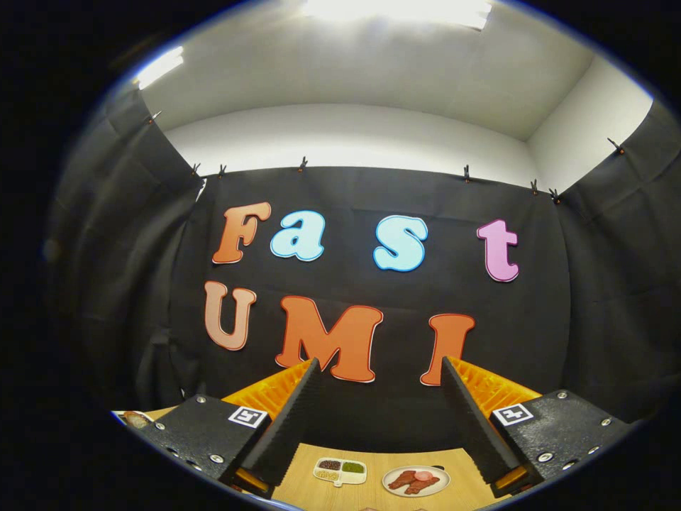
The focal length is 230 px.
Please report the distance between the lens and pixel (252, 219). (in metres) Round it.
Pixel (252, 219) sits about 1.0 metres away.
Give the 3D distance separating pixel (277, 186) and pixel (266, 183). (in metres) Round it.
0.1 metres or so.
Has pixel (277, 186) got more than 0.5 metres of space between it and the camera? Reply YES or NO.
YES
